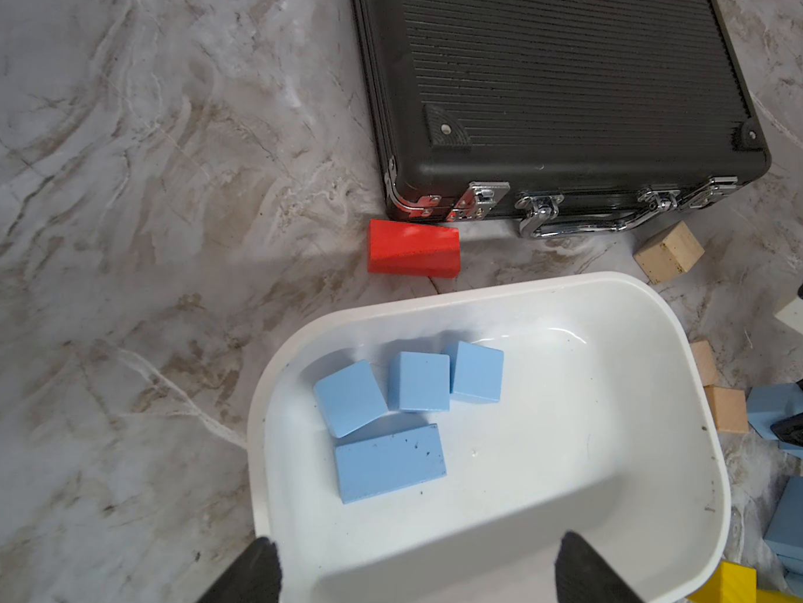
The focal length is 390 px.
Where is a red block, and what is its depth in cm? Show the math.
Location: (411, 249)
Edge pixels: (369, 246), (460, 252)
Apparent span = √((460 - 369)² + (252 - 246)²) = 91 px
Physical span ≈ 6.0 cm
Distance from the camera = focal length · physical span / apparent span = 390 · 6.0 / 91 = 25.7 cm
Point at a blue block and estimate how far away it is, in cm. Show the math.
Location: (384, 464)
Edge pixels: (338, 475), (442, 451)
Apparent span = √((442 - 338)² + (475 - 451)²) = 107 px
Physical span ≈ 5.9 cm
Distance from the camera = focal length · physical span / apparent span = 390 · 5.9 / 107 = 21.5 cm
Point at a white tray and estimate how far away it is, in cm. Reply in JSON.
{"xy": [419, 571], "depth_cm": 22.5}
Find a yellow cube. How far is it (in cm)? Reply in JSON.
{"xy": [727, 593], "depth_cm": 25.1}
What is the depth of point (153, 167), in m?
0.229
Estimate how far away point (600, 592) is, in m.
0.073
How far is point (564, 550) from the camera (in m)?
0.088
